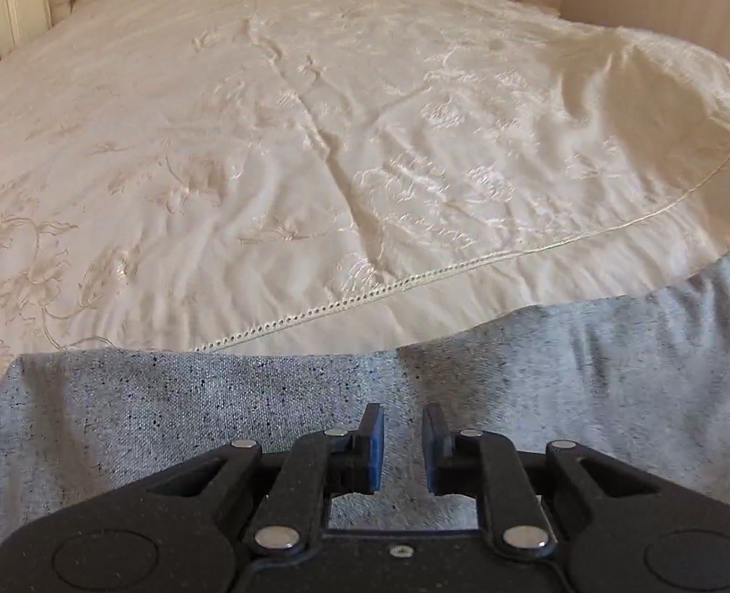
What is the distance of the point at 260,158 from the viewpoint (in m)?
0.362

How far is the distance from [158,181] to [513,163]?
13.41 inches

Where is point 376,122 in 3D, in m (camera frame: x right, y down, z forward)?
(0.009, -0.183, 0.417)

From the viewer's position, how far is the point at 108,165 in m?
0.359

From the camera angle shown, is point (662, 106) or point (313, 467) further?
point (662, 106)

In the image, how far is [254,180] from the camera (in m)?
0.341

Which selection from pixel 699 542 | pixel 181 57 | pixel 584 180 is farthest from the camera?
pixel 181 57

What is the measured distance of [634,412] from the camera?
212mm

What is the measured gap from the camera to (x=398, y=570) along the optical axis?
0.171 feet

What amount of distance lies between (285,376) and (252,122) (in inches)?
12.65

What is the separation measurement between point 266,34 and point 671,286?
0.782 meters

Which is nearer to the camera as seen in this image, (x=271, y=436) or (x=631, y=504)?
(x=631, y=504)

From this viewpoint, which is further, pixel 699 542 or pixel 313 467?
pixel 313 467

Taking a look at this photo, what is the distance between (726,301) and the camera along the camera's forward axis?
241 mm

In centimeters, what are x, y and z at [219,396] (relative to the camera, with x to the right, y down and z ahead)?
(-6.7, 4.5, 18.1)

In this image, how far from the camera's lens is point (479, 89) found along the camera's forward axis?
1.636 feet

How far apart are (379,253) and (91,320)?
0.208 m

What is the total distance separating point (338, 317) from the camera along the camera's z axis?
0.833 ft

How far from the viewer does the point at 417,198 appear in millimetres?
338

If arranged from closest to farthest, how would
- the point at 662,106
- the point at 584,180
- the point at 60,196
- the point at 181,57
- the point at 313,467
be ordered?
1. the point at 313,467
2. the point at 60,196
3. the point at 584,180
4. the point at 662,106
5. the point at 181,57

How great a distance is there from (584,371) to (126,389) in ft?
0.833

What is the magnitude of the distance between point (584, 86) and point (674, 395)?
0.489 m

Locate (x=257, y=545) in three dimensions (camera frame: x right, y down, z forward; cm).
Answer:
(-1.8, 3.9, 5.7)
